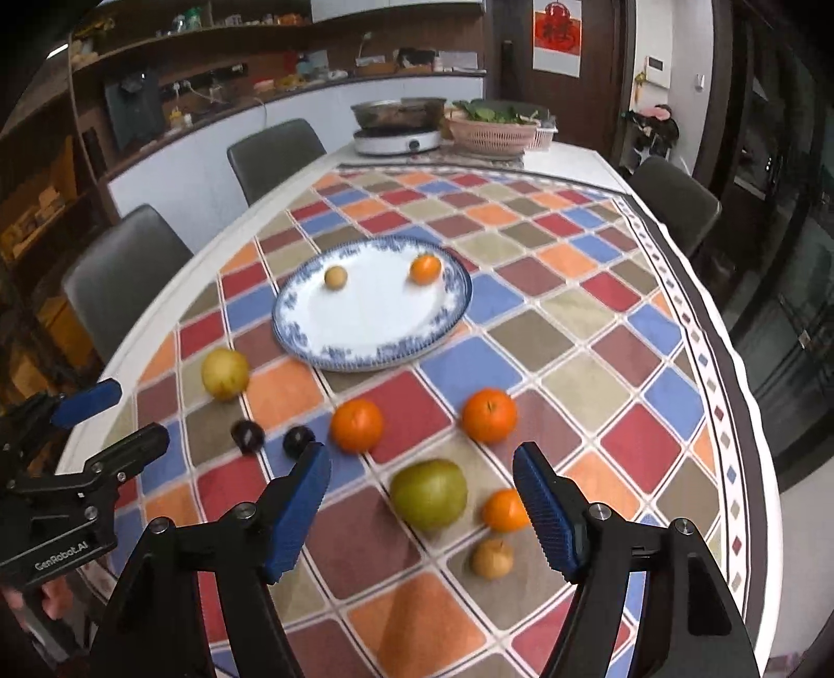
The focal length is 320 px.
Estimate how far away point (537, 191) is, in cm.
54.1
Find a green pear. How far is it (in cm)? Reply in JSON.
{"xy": [429, 493], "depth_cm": 17.2}
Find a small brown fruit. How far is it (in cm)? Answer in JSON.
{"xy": [491, 558], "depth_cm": 16.2}
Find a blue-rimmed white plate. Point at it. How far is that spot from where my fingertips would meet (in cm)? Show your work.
Where the fingertips would meet: pixel (424, 448), depth ≈ 12.9 cm
Blue-rimmed white plate: pixel (313, 344), depth ≈ 29.4 cm
Ahead = object depth − fingertip depth = 29.4 − 12.9 = 16.5 cm
Right of the fingertips ≈ -10.4 cm
Down from the fingertips ≈ -5.0 cm
Distance = √(ahead² + right² + down²) = √(16.5² + (-10.4)² + (-5.0)²) = 20.1 cm
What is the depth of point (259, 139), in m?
0.708
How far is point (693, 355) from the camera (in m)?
0.276
